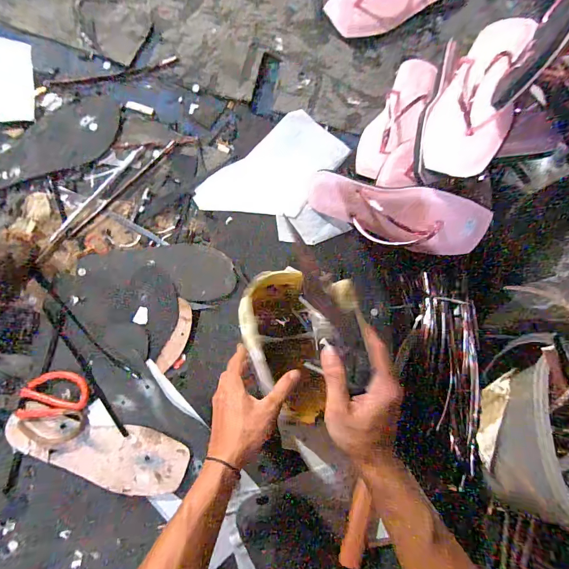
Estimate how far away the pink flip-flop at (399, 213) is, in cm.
51.5
